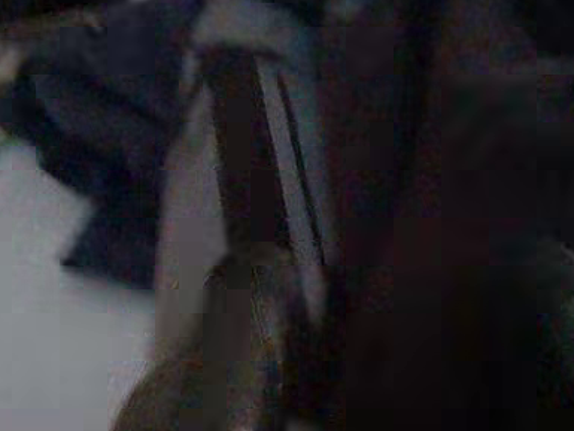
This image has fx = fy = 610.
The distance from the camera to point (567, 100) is 0.100 m.
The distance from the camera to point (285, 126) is 0.146 m.
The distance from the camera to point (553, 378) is 0.065 m.
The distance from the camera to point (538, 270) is 0.075 m.
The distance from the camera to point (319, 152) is 0.141 m.
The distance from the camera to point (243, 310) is 0.073 m.
